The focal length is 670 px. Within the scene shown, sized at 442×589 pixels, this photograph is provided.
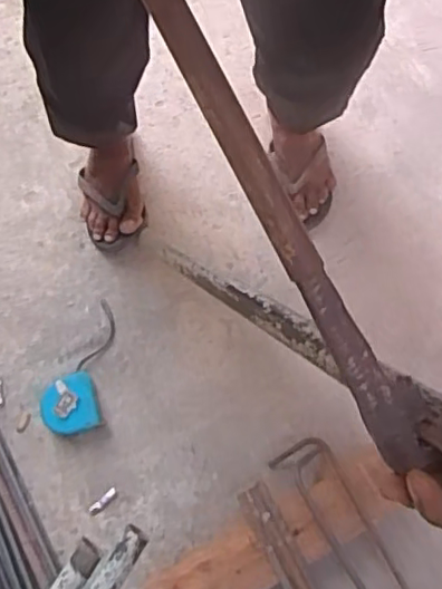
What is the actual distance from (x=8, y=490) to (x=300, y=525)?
0.38m

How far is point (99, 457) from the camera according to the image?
0.97m

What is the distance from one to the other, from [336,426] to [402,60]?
63.4 cm

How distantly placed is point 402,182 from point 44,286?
1.959 feet

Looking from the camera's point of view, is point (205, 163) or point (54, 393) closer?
point (54, 393)

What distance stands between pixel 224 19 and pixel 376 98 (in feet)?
1.03

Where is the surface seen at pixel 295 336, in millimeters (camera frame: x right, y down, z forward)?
(62, 31, 580)

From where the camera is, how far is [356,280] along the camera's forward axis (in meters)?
1.05

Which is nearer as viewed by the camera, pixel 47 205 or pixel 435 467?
pixel 435 467

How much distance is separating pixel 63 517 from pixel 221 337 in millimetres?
316

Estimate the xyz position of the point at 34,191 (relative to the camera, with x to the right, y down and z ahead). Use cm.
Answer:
(-31.0, -17.2, 108.7)

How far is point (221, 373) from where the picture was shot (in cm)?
100.3

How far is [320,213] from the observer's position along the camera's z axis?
1045 millimetres

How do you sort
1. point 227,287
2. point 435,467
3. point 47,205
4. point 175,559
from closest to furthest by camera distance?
point 435,467, point 227,287, point 175,559, point 47,205

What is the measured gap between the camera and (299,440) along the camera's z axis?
960 millimetres

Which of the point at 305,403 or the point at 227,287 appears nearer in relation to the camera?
the point at 227,287

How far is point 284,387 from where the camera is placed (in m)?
0.98

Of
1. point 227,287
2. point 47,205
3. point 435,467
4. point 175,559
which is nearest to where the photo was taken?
point 435,467

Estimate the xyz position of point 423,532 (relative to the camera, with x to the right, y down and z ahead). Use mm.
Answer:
(252, 287, 917)

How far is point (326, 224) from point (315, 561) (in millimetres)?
466

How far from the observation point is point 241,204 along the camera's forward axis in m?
1.07

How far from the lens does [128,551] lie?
810 mm

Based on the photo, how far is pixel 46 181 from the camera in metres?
1.09
